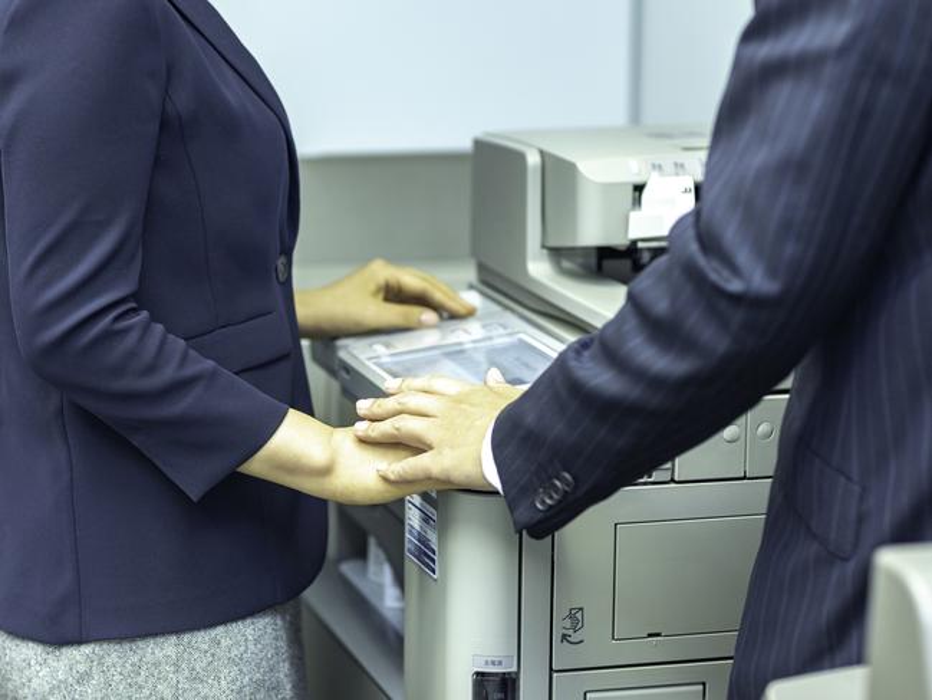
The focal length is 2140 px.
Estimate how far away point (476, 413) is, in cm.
180.6
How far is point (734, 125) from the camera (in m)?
1.521
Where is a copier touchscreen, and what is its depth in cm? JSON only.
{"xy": [473, 360], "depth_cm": 210.1}
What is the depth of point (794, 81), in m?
1.472
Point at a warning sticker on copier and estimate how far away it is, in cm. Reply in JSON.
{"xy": [422, 532], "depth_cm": 193.1}
